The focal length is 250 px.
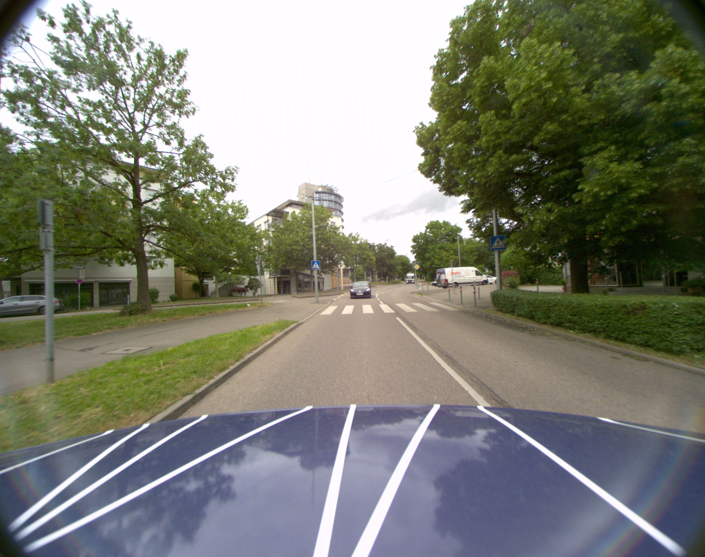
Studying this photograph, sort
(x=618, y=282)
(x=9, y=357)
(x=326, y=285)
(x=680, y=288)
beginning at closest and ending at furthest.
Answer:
(x=9, y=357) < (x=680, y=288) < (x=618, y=282) < (x=326, y=285)

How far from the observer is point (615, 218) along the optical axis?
16.5 ft

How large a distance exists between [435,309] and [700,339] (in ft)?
28.4

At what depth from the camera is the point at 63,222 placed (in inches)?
286

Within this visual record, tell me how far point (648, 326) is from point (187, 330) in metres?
12.0

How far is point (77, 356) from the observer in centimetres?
586

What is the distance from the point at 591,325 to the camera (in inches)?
216

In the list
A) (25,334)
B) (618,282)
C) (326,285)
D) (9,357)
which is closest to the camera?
(9,357)

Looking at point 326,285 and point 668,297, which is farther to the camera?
point 326,285

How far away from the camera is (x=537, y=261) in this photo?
7.81 metres

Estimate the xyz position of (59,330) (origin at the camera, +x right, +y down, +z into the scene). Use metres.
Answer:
(-10.05, 1.69, 8.45)

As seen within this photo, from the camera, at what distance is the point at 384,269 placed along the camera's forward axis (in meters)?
69.1

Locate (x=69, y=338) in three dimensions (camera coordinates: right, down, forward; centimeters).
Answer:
(-870, 174, 757)

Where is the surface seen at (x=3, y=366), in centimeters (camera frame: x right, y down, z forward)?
(-774, 189, 547)

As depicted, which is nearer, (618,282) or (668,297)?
(668,297)

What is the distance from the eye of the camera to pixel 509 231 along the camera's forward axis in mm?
10423

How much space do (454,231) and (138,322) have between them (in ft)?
185

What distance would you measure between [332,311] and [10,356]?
10.3 metres

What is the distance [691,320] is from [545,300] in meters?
2.97

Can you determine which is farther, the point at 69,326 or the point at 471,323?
the point at 69,326

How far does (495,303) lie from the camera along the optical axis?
9454mm

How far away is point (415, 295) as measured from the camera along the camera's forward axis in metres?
22.6

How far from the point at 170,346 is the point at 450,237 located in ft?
183
